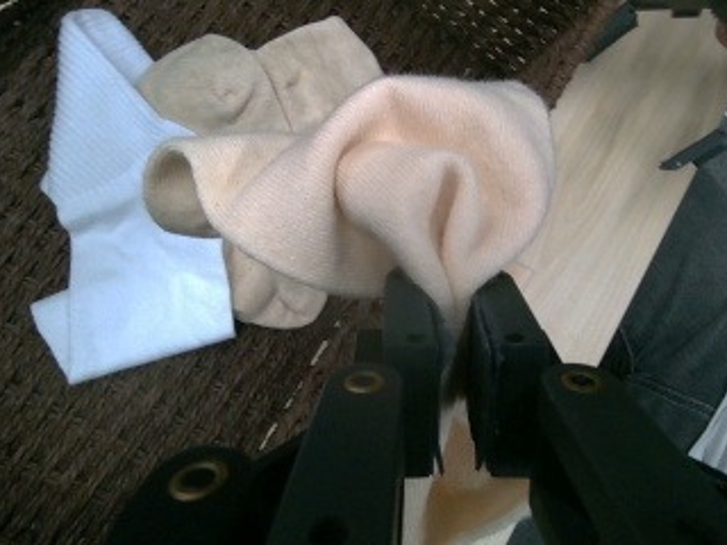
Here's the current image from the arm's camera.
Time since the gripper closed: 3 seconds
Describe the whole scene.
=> A black gripper is holding a peach-coloured piece of knit clothing above a dark brown woven surface. A white sock and some beige socks lie on that surface. On the right there is a pale wood-grain surface and some dark blue fabric.
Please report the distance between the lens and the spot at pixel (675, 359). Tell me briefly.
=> The spot at pixel (675, 359) sits about 42.7 cm away.
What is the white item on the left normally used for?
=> Covering and warming a foot
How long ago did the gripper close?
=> The gripper closed 3 seconds ago.
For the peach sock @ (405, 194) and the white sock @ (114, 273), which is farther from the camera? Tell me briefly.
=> The white sock is further away.
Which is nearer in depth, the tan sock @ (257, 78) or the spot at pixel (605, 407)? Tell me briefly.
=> Should be the spot at pixel (605, 407).
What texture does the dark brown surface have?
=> A woven, wicker-like texture
